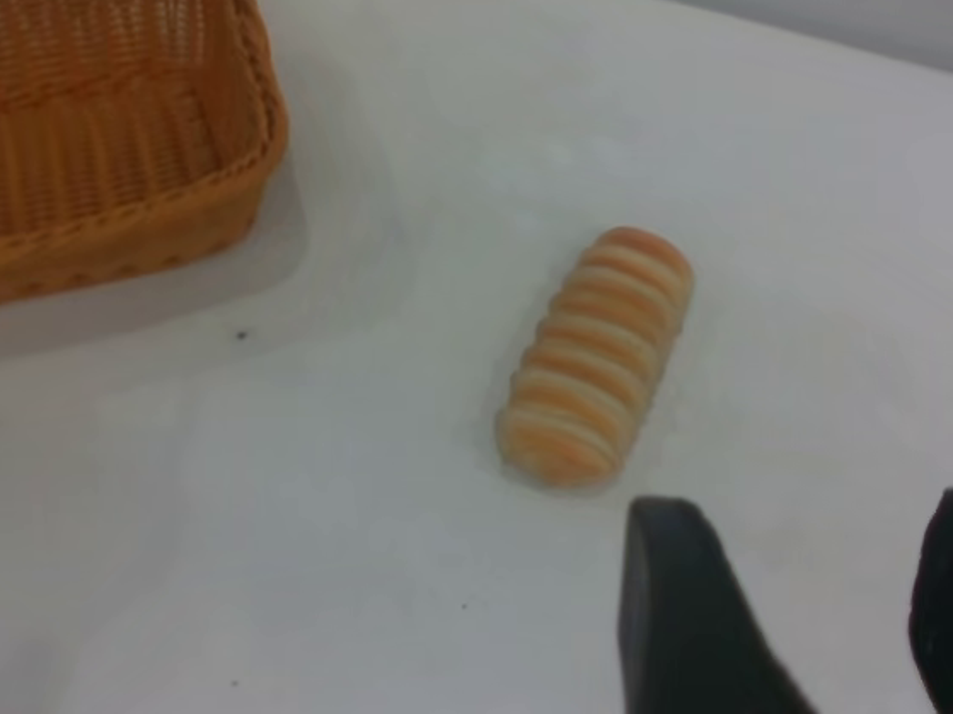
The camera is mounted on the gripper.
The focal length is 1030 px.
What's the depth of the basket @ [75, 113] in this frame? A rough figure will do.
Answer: Around 60 cm.
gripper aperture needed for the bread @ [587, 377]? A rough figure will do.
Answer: Around 6 cm.
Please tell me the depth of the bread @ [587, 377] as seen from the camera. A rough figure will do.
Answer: Around 48 cm.
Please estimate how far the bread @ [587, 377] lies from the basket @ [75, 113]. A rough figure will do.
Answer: Around 33 cm.
